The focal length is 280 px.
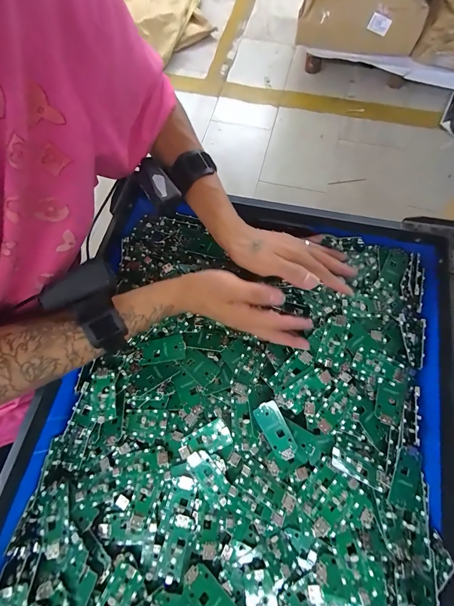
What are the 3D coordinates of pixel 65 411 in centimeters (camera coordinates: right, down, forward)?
(-19.8, 13.2, 35.6)

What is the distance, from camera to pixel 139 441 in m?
0.357

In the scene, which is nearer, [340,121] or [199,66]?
[340,121]

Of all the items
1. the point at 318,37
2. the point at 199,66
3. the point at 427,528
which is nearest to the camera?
the point at 427,528

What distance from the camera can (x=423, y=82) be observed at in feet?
3.937

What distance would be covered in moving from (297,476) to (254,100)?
5.181ft

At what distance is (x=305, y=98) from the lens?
1.275 metres

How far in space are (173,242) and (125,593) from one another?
415mm

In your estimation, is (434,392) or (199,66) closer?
(434,392)

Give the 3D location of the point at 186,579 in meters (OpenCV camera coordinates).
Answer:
(-0.040, 0.286, 0.300)

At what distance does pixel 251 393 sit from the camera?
356 mm

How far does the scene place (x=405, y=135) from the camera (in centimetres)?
116.6

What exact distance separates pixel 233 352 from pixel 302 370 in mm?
93

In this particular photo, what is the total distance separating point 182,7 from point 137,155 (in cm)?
179.9

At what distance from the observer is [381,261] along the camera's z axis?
0.373m

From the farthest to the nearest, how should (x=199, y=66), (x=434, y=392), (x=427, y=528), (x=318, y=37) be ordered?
(x=199, y=66)
(x=318, y=37)
(x=434, y=392)
(x=427, y=528)

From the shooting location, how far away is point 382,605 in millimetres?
270

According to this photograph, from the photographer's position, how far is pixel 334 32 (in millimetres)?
1144

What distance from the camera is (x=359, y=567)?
0.279 m

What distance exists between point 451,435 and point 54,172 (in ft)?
1.516

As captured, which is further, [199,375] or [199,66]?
[199,66]

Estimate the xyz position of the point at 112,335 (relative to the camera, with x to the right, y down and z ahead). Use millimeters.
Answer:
(-113, 31, 281)

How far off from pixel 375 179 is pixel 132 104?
4.085 ft
